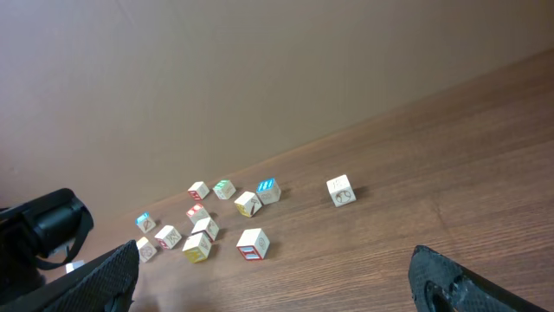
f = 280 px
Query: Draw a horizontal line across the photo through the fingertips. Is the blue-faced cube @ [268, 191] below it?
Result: No.
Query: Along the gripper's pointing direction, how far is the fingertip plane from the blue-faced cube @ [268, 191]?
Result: 13.2 inches from the fingertips.
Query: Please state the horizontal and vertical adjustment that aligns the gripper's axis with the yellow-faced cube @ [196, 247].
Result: It's 4.7 inches to the left and 9.1 inches down.
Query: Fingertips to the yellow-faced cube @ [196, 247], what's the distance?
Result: That's about 14.3 inches.
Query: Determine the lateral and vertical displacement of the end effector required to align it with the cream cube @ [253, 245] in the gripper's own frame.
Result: In the end effector's frame, pointing the fingers straight at the cream cube @ [253, 245] calls for a shift of 1.1 inches to the left and 7.4 inches down.
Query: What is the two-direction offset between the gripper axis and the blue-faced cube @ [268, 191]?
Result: Aligning the claw with the blue-faced cube @ [268, 191] in the tool frame takes 0.5 inches to the left and 7.1 inches down.
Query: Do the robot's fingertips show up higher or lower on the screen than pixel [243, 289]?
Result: The robot's fingertips are higher in the image.
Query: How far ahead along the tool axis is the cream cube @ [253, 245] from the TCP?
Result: About 8.3 inches.
